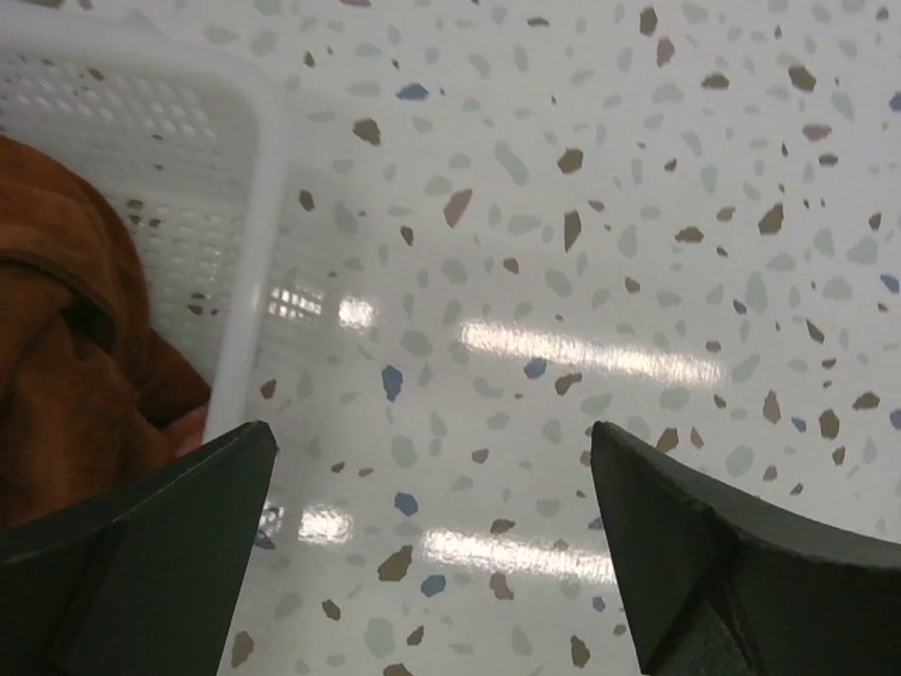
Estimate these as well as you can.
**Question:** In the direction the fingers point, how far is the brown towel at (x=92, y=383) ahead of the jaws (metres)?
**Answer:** For the fingertips to be even with the brown towel at (x=92, y=383), the arm must advance 0.046m.

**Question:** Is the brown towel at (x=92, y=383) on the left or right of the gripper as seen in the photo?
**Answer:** For alignment with the brown towel at (x=92, y=383), the direction of travel is left.

